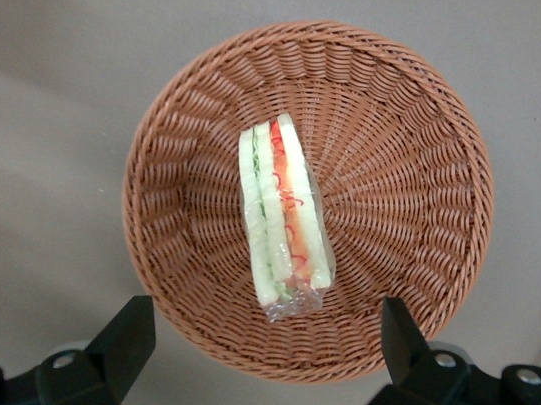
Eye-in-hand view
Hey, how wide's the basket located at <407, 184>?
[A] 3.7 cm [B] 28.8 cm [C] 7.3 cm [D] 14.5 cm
[B]
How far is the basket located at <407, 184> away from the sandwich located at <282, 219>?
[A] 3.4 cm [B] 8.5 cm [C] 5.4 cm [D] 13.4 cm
[D]
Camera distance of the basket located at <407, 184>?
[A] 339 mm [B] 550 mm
[A]
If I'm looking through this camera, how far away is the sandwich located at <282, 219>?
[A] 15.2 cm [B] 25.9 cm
[B]
